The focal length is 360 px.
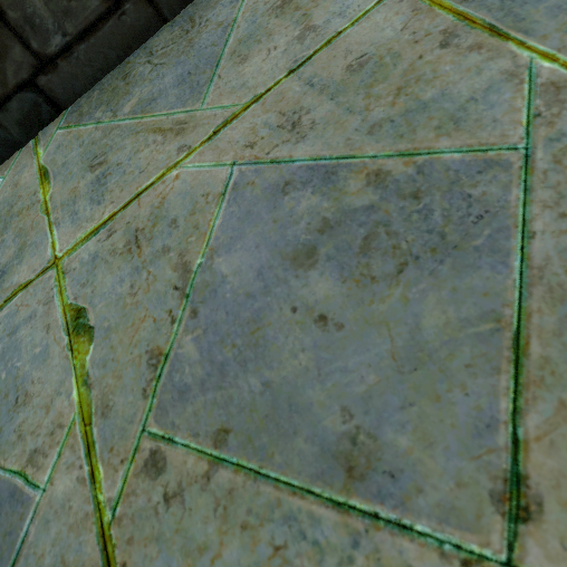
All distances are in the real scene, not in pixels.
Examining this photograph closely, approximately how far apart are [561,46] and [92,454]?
4.07 feet

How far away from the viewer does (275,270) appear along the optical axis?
75 cm

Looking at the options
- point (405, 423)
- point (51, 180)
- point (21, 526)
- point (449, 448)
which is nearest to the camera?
point (449, 448)

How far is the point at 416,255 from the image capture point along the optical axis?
651mm

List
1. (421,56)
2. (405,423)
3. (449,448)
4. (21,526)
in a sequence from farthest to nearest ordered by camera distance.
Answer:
(421,56) → (21,526) → (405,423) → (449,448)

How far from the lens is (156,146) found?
1.09 meters

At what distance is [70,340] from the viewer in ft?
2.87

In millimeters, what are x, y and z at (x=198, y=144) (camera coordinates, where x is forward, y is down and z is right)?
(1024, -384, -240)

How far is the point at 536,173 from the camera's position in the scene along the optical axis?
0.64 meters

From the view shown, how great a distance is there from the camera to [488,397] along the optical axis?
51 cm

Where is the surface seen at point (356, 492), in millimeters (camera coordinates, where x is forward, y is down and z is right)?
(518, 316, 110)

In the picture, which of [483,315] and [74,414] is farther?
[74,414]

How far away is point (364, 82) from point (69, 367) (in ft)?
3.22

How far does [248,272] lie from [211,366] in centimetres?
21

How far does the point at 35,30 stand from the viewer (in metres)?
1.23

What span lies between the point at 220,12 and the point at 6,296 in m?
1.16

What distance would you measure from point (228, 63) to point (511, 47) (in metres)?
0.76

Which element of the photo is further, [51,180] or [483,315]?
[51,180]

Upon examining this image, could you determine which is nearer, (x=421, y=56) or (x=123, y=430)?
(x=123, y=430)

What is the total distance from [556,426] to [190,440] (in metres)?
0.58

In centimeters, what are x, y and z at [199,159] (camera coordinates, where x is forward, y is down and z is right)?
(99, -33, -23)

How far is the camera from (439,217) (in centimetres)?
67

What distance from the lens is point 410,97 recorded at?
82 centimetres
